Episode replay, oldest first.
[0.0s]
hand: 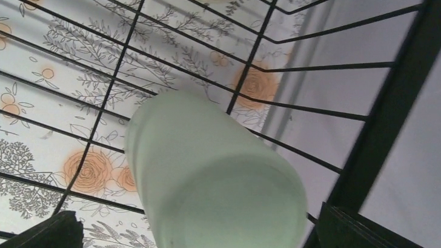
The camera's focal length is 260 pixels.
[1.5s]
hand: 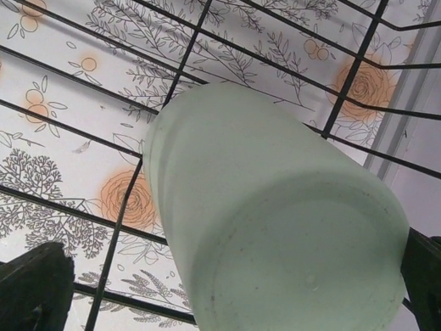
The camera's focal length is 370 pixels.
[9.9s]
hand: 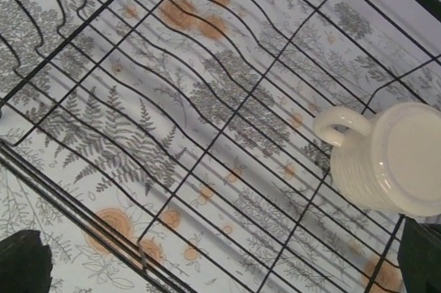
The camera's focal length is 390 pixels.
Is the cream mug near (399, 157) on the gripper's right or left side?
My answer: right.
